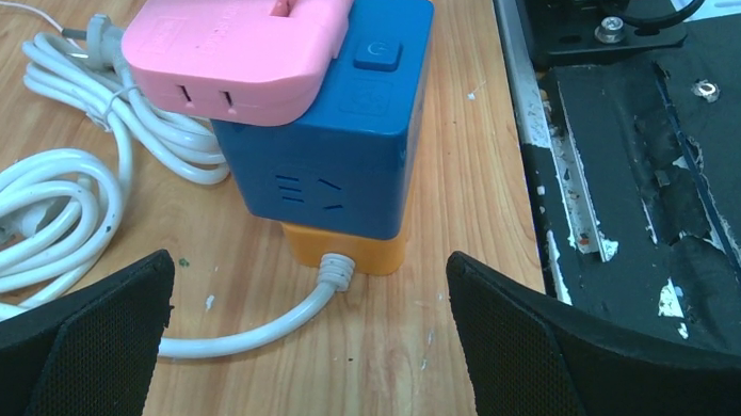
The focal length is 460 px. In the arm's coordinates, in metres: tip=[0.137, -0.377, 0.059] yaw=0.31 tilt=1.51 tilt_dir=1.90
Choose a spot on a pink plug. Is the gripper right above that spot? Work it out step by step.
Pink plug: at (235, 34)
Going straight down, the gripper lands at: (335, 314)
Offset right in the image: about -0.006 m
Offset up in the image: about 0.032 m
Image right, in the arm's axes = (cos(yaw), sin(yaw)) = (cos(0.31), sin(0.31)) = (0.952, 0.305)
Image up, in the arm's axes = (-sin(yaw), cos(yaw)) = (-0.305, 0.952)
Move = offset right * image right + offset up * image up = -0.006 * (0.952, 0.305) + 0.032 * (-0.305, 0.952) = (-0.015, 0.029) m
Goal = tip + move = (0.137, -0.377) + (-0.015, 0.029) = (0.122, -0.348) m
Length of the move = sqrt((-0.015)^2 + 0.029^2) = 0.033 m
Lined up (within 0.02 m)? 0.033 >= 0.02, so no
